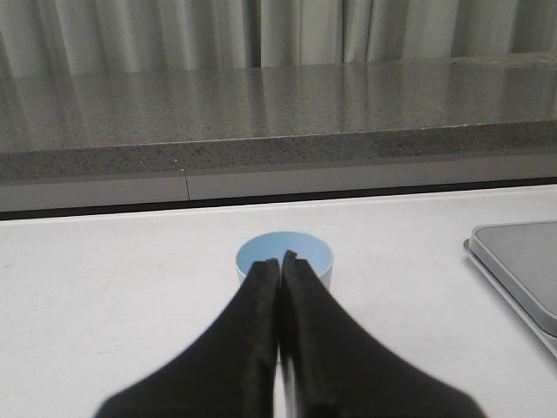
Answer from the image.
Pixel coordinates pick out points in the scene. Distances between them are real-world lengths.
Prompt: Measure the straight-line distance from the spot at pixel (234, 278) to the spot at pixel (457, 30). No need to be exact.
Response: 101 centimetres

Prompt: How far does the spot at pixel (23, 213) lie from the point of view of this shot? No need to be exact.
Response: 58 centimetres

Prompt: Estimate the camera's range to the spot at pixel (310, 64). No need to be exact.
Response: 113 centimetres

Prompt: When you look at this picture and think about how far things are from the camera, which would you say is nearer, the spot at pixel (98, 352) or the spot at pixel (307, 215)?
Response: The spot at pixel (98, 352)

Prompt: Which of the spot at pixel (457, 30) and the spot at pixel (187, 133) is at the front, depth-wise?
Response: The spot at pixel (187, 133)

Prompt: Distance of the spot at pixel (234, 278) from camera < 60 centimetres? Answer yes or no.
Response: Yes

